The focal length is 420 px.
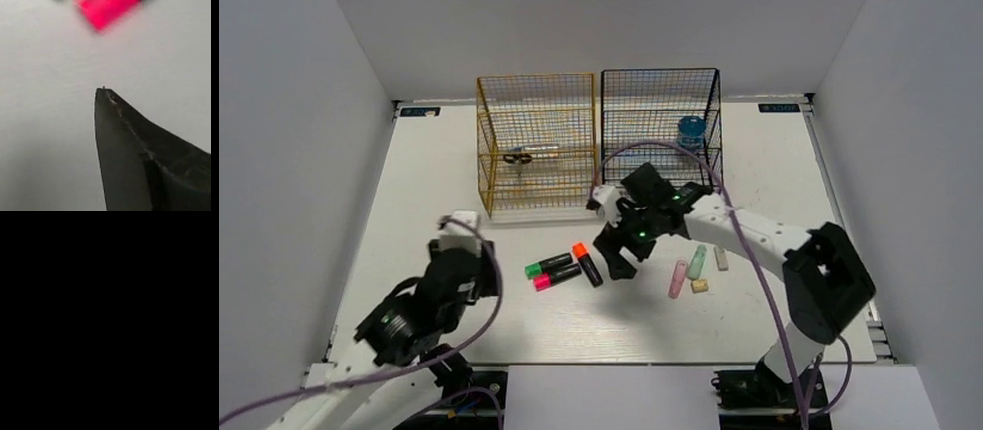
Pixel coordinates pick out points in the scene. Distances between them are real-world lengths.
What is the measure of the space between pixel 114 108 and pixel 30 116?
0.168 meters

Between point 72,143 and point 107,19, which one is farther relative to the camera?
point 72,143

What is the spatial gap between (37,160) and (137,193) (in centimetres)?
20.3

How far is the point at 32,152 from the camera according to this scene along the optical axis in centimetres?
28.4

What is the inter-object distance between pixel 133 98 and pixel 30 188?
0.304 feet

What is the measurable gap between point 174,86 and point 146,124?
0.182 meters

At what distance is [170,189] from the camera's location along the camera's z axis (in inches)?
2.78

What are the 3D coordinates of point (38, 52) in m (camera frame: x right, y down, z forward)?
(-0.044, -0.035, 0.273)

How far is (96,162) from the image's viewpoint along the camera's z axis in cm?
29.1

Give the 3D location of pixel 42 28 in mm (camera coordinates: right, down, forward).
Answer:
(-41, -51, 270)

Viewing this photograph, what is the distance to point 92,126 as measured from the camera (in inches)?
11.27

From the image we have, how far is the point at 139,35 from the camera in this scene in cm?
28.0

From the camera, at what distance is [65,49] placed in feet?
0.901

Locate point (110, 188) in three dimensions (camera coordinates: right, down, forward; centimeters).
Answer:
(0.1, 2.3, 12.3)

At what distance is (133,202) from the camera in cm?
9.6

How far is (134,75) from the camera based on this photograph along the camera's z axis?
284mm

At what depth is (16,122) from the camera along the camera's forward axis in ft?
0.916

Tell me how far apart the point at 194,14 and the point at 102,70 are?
7.1 centimetres
